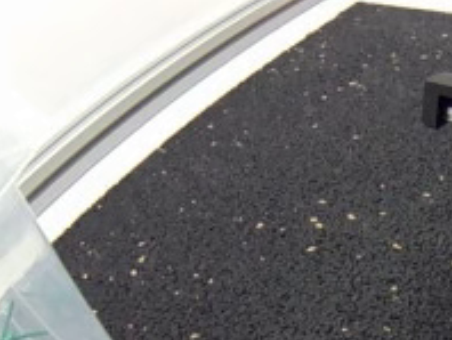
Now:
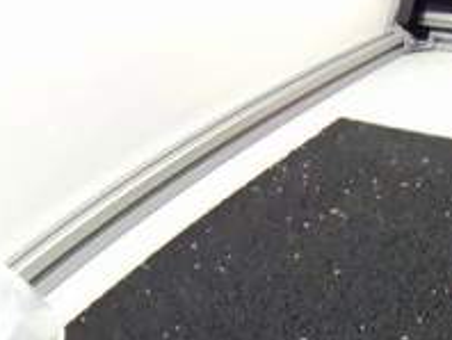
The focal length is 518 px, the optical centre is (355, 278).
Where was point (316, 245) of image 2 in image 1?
[334, 114]
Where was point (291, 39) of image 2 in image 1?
out of view
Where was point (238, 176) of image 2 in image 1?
[255, 62]
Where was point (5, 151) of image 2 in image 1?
[17, 56]
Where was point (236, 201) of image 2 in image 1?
[252, 83]
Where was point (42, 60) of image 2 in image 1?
out of view
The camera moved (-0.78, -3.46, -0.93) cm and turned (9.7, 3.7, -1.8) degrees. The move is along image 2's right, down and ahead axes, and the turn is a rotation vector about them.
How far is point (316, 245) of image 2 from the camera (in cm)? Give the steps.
Same point in image 1: (334, 114)
Lens distortion: too large to triangulate
Depth by eye: about 41.0 cm
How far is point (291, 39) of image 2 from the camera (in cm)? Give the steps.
Same point in image 1: out of view, so can't triangulate
Depth by eye: about 66.5 cm
